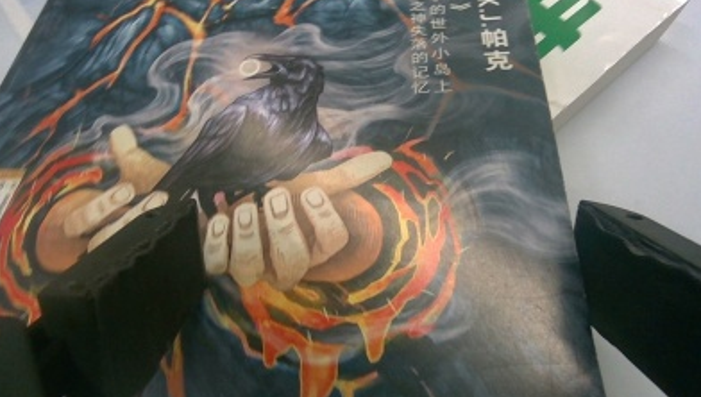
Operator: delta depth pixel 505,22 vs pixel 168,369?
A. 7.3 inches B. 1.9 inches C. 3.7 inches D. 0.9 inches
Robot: D
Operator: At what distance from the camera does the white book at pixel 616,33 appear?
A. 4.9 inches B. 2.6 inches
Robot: A
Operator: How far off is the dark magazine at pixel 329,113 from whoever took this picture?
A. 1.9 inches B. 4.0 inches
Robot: B
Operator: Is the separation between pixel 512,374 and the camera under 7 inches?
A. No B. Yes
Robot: B
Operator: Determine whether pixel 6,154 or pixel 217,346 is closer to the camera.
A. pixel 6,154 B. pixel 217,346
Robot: B
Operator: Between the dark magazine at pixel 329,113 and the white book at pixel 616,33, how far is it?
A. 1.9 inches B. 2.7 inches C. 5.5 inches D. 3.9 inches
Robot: D
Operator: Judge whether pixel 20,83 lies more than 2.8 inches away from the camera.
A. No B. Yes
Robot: B
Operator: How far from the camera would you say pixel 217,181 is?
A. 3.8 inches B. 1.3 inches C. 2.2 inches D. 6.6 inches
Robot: A
